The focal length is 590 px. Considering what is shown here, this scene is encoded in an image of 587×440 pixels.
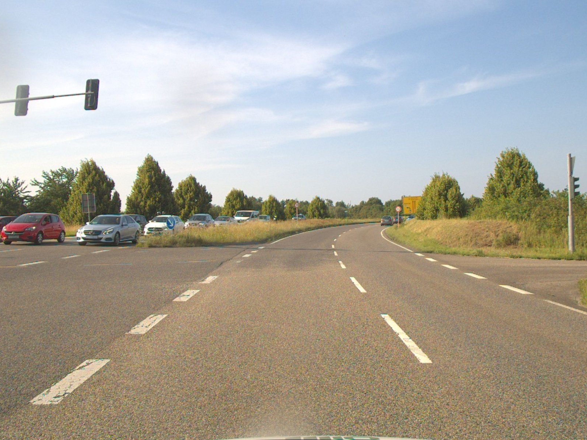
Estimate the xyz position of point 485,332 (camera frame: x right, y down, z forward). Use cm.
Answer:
(266, 148, 817)

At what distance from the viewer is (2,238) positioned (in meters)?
31.2

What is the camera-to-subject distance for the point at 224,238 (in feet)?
98.7

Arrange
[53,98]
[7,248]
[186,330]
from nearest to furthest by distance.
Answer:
[186,330] < [7,248] < [53,98]

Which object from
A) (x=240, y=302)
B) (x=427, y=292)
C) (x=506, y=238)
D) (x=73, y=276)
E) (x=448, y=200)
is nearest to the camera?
(x=240, y=302)

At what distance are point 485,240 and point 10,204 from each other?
206 feet

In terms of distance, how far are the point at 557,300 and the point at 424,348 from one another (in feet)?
18.7

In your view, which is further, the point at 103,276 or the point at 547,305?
the point at 103,276

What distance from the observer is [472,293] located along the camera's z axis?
12.4m

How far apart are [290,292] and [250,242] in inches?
779

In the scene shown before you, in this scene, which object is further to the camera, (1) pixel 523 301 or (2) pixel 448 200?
(2) pixel 448 200

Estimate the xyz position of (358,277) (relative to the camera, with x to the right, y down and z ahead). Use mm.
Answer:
(1693, 1407, 15281)

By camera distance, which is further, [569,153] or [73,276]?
[569,153]

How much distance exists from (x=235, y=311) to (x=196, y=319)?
0.94 meters

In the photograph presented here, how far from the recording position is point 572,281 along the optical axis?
14884mm

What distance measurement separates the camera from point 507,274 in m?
16.7

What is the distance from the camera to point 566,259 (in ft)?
76.1

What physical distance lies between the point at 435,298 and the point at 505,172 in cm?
3668

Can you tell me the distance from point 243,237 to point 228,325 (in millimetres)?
23961

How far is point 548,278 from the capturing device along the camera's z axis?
15666 mm

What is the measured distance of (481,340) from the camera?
7.66m

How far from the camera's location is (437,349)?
7.07 m

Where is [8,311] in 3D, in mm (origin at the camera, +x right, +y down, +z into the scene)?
(-4420, 1350, 9240)
